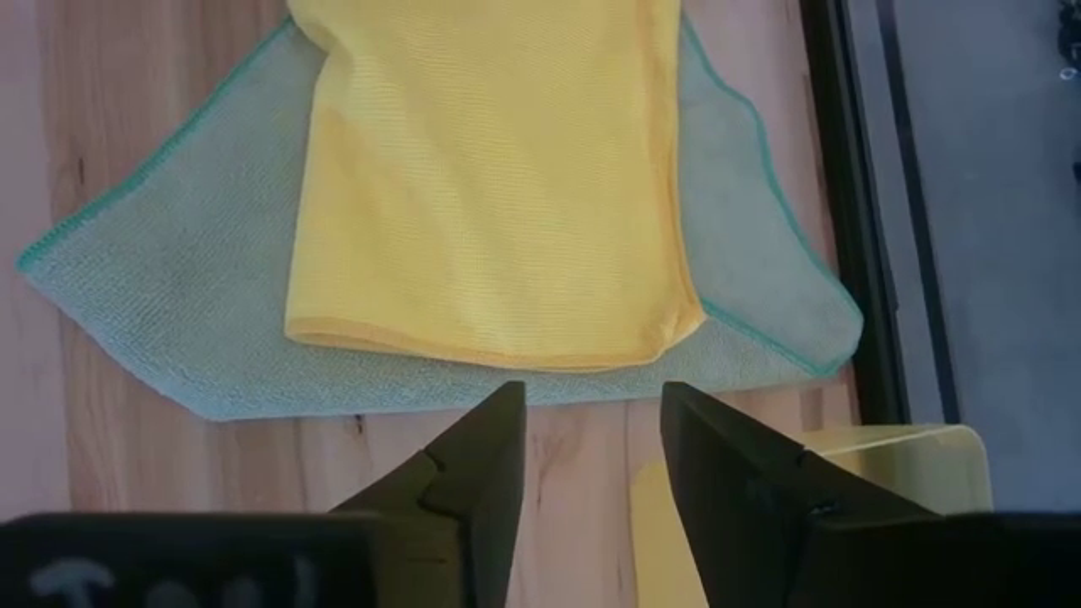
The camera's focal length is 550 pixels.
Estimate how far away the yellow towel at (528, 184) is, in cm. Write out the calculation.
Actual span ≈ 17.0 cm
Endpoints: (304, 184), (676, 184)
Apparent span = 676 − 304 = 372 px
Distance = focal length × actual span / apparent span = 550 × 17.0 / 372 = 25.1 cm
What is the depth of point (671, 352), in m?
0.29
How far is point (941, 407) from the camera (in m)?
1.66
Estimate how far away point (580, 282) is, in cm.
24.7
